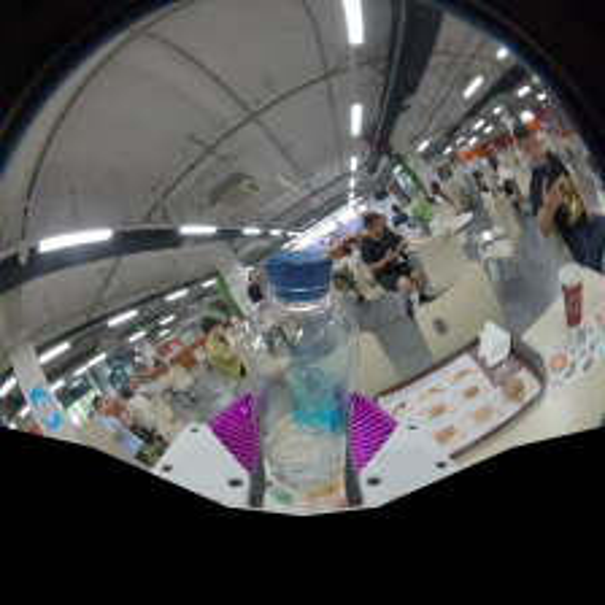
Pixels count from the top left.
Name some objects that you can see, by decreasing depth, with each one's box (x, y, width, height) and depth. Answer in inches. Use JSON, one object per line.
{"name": "ceiling air conditioner", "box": [208, 173, 51, 40], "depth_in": 148.3}
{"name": "beige chair", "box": [416, 230, 54, 64], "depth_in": 57.5}
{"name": "beige chair", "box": [354, 332, 46, 68], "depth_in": 28.6}
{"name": "beige chair", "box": [416, 262, 89, 100], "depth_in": 24.3}
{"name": "crumpled white napkin", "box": [478, 321, 32, 46], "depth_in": 16.1}

